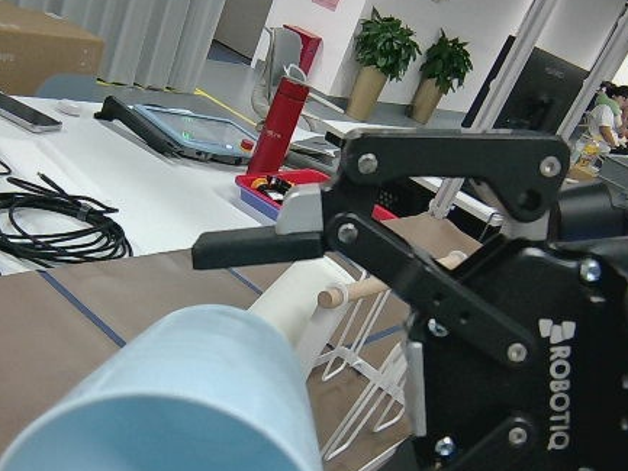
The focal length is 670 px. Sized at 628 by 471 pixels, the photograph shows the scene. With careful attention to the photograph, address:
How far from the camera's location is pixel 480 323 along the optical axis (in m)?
0.187

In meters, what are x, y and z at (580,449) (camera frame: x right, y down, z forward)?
(0.078, 0.063, 0.198)

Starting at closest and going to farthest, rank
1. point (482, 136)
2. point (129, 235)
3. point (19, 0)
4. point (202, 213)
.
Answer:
point (482, 136), point (129, 235), point (202, 213), point (19, 0)

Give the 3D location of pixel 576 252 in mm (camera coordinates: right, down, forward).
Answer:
(74, 5, 193)

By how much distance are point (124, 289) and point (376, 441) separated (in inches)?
12.19

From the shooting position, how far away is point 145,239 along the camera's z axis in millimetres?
1005

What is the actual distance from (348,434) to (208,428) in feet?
1.532

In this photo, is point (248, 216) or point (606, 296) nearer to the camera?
point (606, 296)

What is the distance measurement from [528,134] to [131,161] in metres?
1.154

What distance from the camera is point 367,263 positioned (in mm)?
186

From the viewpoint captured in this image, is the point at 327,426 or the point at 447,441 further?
the point at 327,426

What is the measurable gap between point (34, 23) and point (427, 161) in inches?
127.19

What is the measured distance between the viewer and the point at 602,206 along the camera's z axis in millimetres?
259

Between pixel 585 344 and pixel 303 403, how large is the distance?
3.22 inches

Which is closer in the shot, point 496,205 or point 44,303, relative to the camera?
point 496,205

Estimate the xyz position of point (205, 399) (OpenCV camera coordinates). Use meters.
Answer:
(-0.024, 0.036, 0.144)

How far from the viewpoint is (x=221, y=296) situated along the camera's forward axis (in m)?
0.784

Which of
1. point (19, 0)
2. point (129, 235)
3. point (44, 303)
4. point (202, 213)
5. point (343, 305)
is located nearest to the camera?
point (343, 305)

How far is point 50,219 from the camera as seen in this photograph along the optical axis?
36.69 inches

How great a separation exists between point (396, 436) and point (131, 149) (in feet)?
2.860

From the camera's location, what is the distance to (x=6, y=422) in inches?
19.11

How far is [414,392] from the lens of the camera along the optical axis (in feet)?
0.645

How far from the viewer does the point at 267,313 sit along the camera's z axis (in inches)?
21.50
